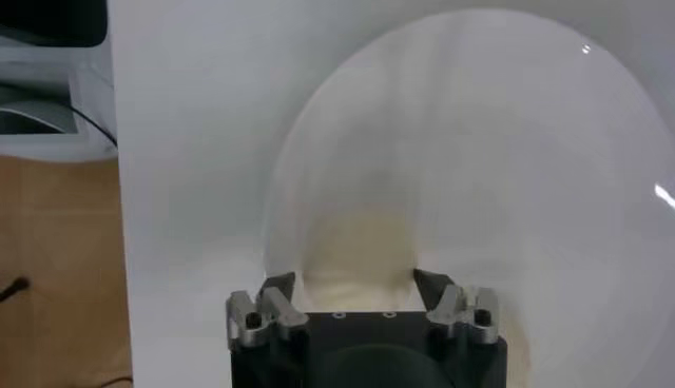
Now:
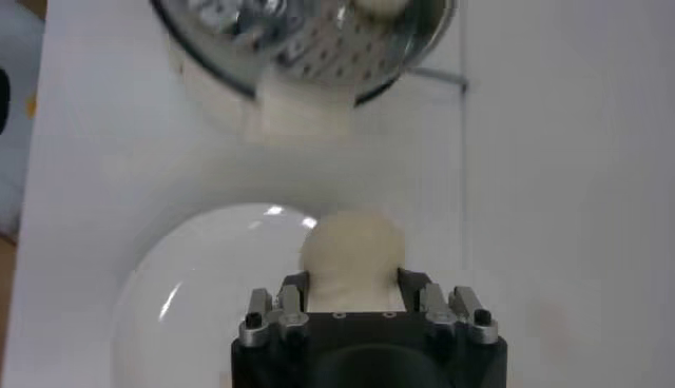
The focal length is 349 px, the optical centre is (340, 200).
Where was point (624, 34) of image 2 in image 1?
out of view
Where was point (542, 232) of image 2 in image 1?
out of view
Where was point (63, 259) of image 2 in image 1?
[179, 130]
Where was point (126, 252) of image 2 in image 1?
[268, 116]
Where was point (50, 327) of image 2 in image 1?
[177, 234]
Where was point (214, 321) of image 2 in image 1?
[414, 229]
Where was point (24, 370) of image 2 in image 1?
[156, 294]
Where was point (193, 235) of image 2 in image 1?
[378, 76]
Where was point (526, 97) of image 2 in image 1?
out of view
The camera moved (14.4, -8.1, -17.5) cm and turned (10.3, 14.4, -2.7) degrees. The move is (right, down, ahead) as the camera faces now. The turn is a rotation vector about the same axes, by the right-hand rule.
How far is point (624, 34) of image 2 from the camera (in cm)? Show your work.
In image 1: out of view, so can't triangulate
Estimated depth ≈ 39.8 cm
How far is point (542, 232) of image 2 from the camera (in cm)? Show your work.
In image 1: out of view, so can't triangulate
Estimated depth ≈ 45.7 cm
